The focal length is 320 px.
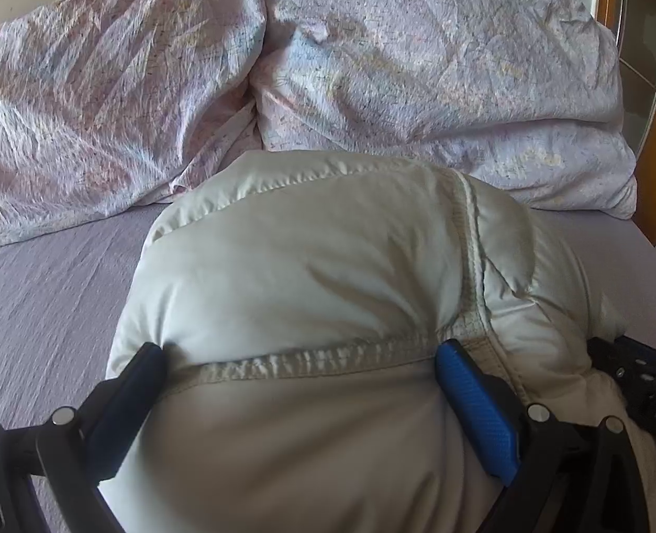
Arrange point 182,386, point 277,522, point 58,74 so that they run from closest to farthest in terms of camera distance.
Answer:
point 277,522 < point 182,386 < point 58,74

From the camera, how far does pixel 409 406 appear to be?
3.81 inches

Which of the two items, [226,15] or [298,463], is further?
[226,15]

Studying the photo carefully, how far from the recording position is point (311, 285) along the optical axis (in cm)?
10.0

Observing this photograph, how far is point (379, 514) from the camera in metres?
0.071

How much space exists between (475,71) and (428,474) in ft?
1.073

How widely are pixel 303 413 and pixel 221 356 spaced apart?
3.1 centimetres

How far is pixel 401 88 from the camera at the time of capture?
0.843 feet

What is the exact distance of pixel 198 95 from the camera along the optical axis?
24.1 cm

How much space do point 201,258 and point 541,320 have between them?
5.23 inches

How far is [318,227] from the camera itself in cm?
10.9

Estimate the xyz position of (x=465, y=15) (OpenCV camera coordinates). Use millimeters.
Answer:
(140, -240, 220)

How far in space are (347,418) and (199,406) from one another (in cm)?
4.7

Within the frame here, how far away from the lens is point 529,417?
0.066 metres

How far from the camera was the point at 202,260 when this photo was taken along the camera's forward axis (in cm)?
10.5

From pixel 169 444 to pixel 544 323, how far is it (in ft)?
0.468

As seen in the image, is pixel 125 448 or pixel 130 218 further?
pixel 130 218

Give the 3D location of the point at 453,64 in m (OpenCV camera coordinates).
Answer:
(0.126, -0.193, 0.250)

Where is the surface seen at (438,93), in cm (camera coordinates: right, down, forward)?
(10.8, -16.1, 26.0)

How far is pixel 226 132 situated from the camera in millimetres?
269

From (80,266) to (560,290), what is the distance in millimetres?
342

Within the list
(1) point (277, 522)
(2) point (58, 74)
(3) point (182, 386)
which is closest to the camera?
(1) point (277, 522)

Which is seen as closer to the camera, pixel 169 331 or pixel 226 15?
pixel 169 331
